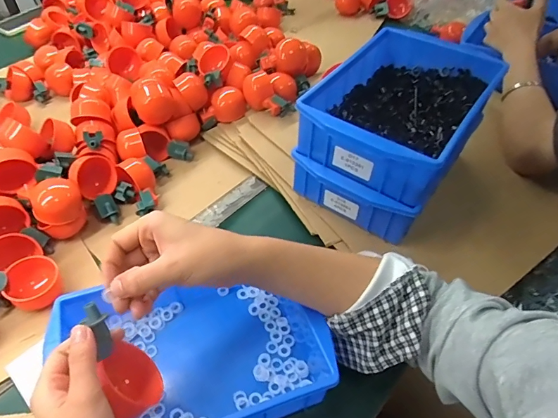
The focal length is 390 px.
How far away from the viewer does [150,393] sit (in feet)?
1.081

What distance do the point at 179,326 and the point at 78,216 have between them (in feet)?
0.723

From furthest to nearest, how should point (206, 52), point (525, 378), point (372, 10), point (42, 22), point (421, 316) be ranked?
point (372, 10), point (42, 22), point (206, 52), point (421, 316), point (525, 378)

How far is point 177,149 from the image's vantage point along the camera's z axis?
65.6 cm

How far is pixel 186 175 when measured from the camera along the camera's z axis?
0.646m

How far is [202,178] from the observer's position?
63.9cm

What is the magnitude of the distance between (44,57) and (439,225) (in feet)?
2.866

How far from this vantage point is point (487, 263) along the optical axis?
0.627m

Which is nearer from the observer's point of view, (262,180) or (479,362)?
(479,362)

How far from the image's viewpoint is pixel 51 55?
2.770ft

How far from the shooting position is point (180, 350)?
0.429 metres

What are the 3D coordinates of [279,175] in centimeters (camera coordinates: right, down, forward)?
(0.0, -5.1, 60.9)

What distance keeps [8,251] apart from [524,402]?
1.838 feet

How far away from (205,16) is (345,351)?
2.609 ft

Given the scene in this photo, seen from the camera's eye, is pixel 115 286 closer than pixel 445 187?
Yes

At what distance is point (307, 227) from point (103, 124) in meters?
0.372

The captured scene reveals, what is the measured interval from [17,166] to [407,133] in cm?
52.3

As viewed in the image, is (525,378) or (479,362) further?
(479,362)

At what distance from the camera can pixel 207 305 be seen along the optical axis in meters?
0.463

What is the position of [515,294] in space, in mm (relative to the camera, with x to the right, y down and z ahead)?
(312, 113, 533)

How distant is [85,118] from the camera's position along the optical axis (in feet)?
2.051

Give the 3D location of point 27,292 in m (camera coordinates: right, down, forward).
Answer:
(-0.309, 0.103, 0.463)

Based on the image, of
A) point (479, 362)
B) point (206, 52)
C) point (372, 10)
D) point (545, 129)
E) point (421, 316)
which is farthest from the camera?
point (372, 10)
